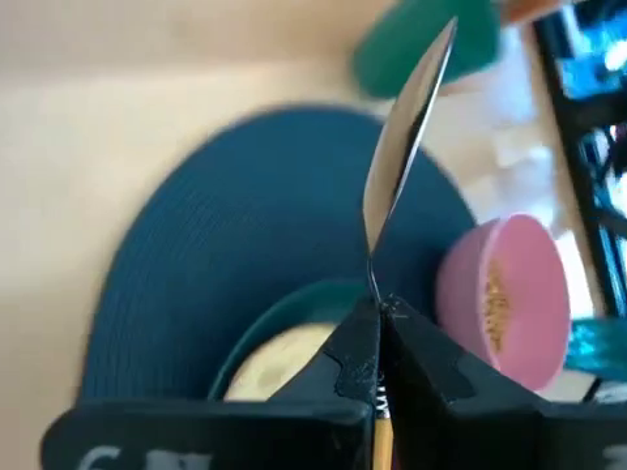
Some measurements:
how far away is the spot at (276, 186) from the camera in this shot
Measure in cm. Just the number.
31
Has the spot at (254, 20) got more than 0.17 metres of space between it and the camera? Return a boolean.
true
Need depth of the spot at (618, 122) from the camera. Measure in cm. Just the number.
54
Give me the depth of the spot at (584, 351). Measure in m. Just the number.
0.48
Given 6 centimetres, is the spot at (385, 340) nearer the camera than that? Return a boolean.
false
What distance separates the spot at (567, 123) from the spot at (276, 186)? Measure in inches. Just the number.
20
